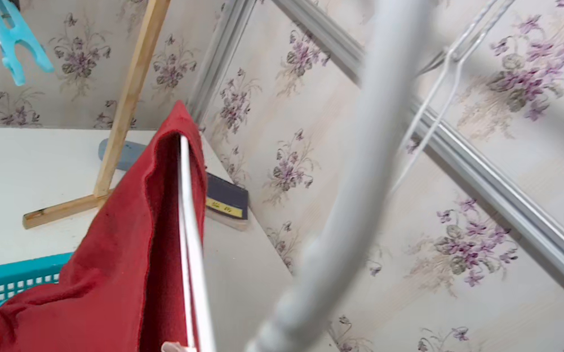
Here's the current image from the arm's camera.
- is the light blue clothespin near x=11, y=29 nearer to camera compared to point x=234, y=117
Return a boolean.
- True
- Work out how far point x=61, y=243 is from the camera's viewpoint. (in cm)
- About 56.1 cm.
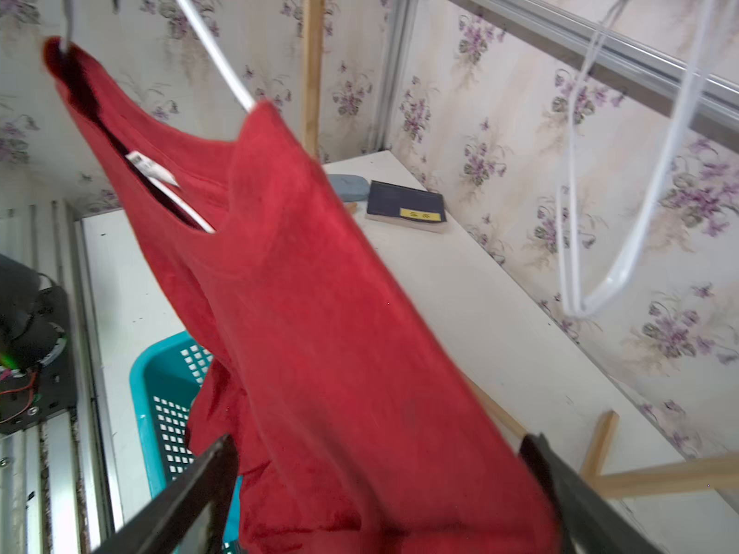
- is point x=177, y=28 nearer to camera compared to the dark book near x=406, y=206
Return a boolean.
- True
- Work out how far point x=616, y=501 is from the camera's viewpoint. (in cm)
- About 43.3 cm.
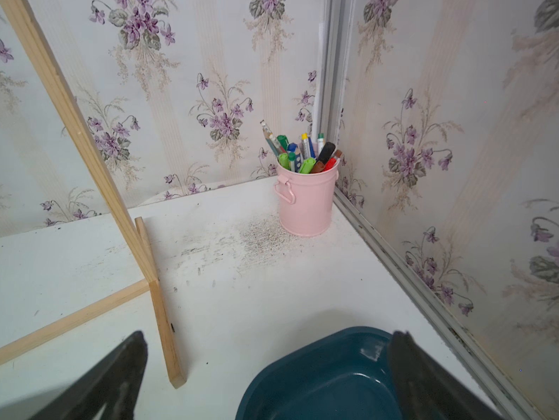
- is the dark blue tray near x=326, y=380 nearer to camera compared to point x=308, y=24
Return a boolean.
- True
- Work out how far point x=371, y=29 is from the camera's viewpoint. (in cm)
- About 38.3 cm.
